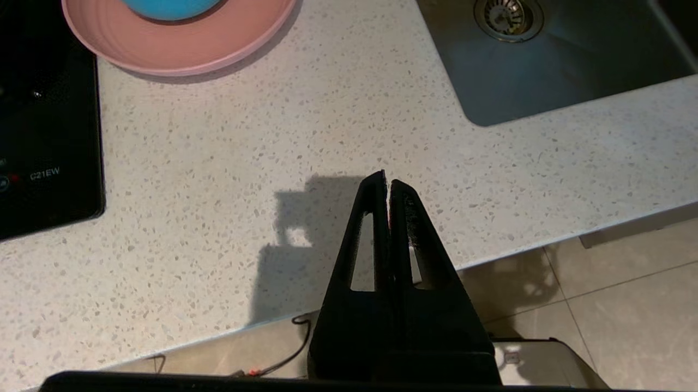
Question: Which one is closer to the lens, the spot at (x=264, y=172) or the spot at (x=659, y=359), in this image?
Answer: the spot at (x=264, y=172)

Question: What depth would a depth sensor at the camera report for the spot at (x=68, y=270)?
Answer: 0.261 m

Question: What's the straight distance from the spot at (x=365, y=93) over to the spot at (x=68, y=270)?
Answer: 0.267 m

